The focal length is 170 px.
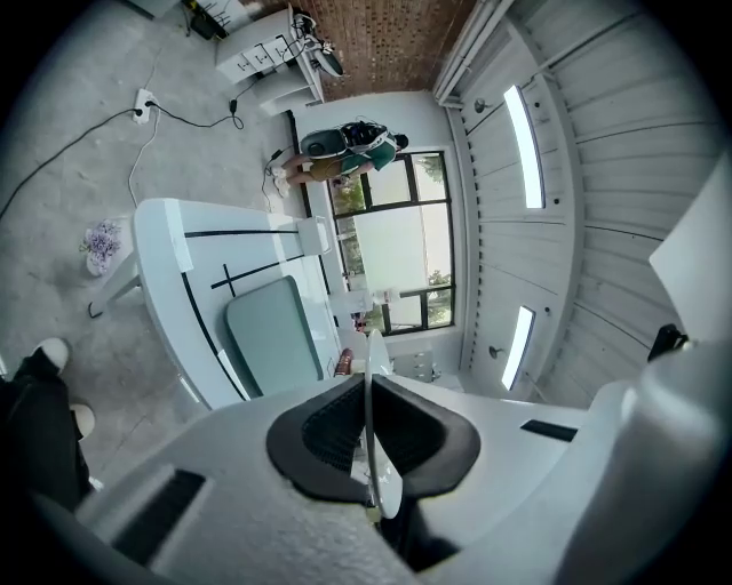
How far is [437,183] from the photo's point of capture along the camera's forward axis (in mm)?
2723

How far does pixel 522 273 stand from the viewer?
1.773 metres

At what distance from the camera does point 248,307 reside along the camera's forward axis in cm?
26.1

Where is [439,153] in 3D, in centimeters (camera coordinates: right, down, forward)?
(134.6, -249.7, 252.6)

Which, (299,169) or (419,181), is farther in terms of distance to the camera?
(419,181)

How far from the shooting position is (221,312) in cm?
20.7

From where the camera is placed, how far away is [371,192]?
2794 mm

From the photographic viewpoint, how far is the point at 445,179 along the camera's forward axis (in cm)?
268.9

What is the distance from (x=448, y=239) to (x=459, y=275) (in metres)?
0.733

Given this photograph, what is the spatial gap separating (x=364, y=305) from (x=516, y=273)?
2293 millimetres

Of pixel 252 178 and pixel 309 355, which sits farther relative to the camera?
pixel 252 178

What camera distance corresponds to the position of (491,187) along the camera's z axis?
2.005 metres

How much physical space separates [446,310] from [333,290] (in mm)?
2409

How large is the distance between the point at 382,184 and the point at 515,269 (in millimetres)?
2483

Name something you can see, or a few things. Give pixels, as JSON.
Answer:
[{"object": "plate", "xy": [390, 485]}]

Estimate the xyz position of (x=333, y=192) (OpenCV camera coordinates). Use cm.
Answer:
(-57.5, -172.8, 278.9)

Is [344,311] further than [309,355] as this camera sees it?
Yes

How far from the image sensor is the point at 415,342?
3302mm
